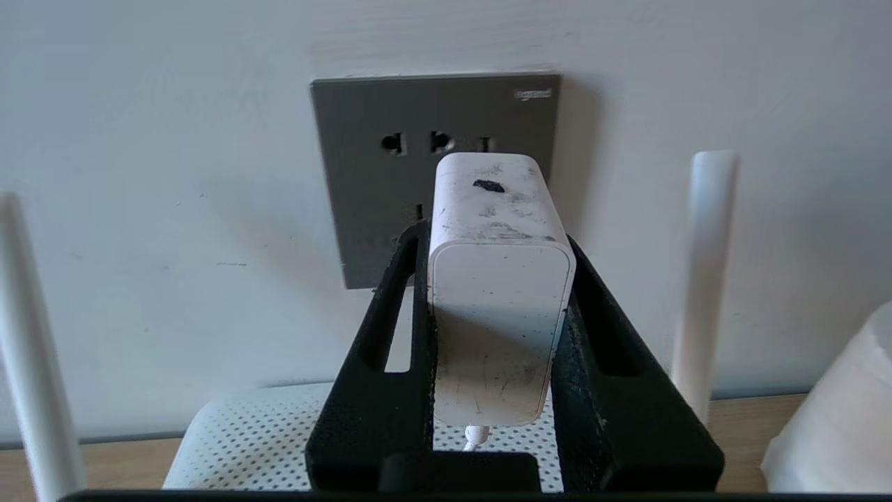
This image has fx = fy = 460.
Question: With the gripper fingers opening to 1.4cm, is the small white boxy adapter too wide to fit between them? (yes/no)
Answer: yes

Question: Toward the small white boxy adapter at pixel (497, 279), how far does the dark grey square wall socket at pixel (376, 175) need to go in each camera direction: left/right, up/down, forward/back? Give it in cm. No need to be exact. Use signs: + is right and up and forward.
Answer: [+4, -4, -9]

